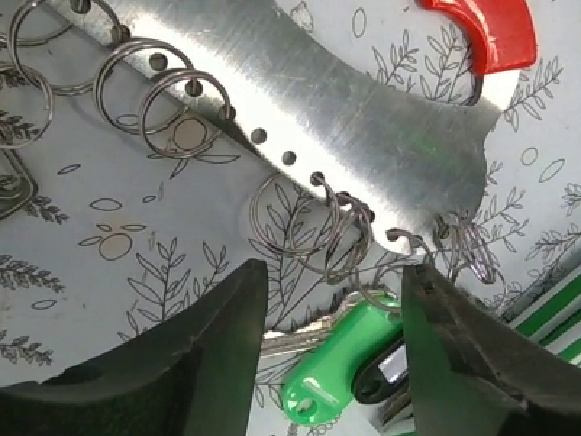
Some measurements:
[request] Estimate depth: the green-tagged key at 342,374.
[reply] The estimated depth of the green-tagged key at 342,374 from the camera is 0.173 m.
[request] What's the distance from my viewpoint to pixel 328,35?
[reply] The distance between the lens and pixel 328,35 is 0.147 m.
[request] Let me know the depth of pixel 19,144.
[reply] Pixel 19,144 lies at roughly 0.132 m from the camera.
